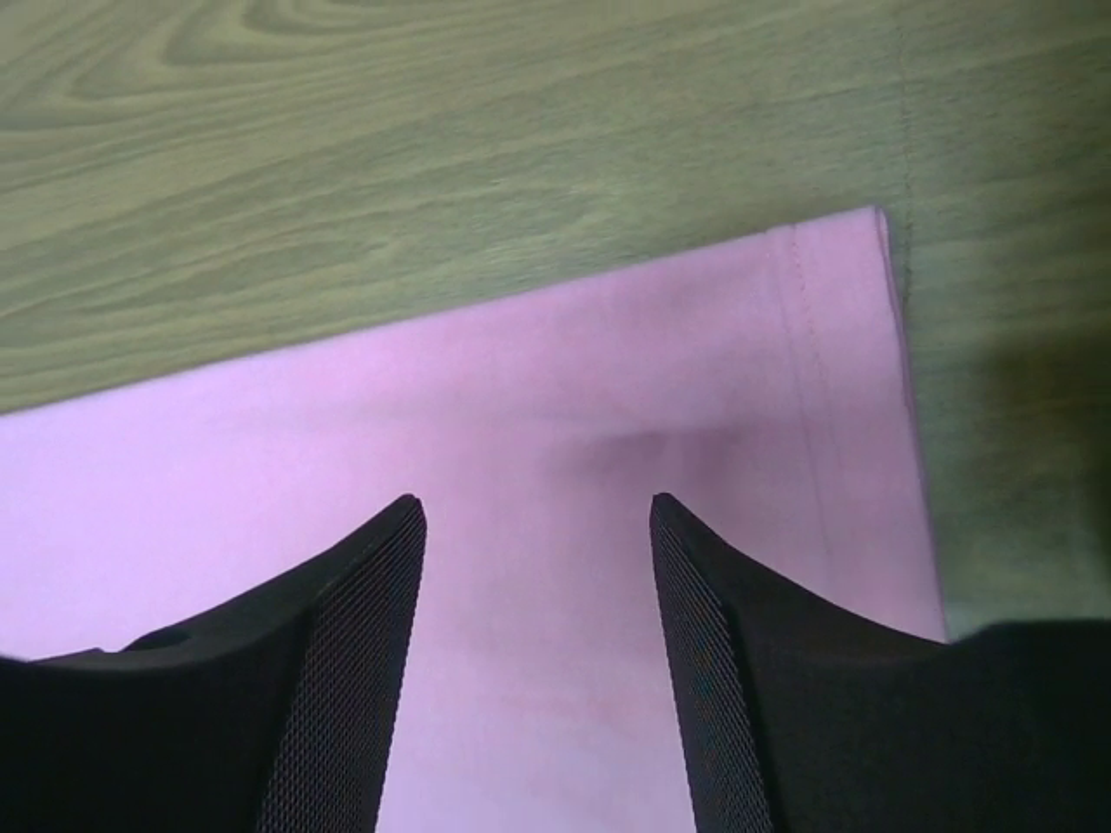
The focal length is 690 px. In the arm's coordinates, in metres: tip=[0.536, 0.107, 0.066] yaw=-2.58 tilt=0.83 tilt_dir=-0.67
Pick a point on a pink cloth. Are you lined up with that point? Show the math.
Pink cloth: pixel (726, 377)
Where the gripper would land if lowered straight down: (592, 475)
Error right in the image ~ 0.036 m
Error up in the image ~ 0.027 m
Image right, in the arm's axes = (cos(yaw), sin(yaw)) = (cos(-2.58), sin(-2.58)) = (-0.846, -0.533)
Image up, in the arm's axes = (-sin(yaw), cos(yaw)) = (0.533, -0.846)
Move = error right * image right + error up * image up = 0.036 * (-0.846, -0.533) + 0.027 * (0.533, -0.846) = (-0.016, -0.042) m
Target = tip + move = (0.536, 0.107) + (-0.016, -0.042) = (0.520, 0.065) m
Length of the move = sqrt((-0.016)**2 + (-0.042)**2) = 0.045 m
Lined up (within 0.02 m)? 0.045 >= 0.02, so no
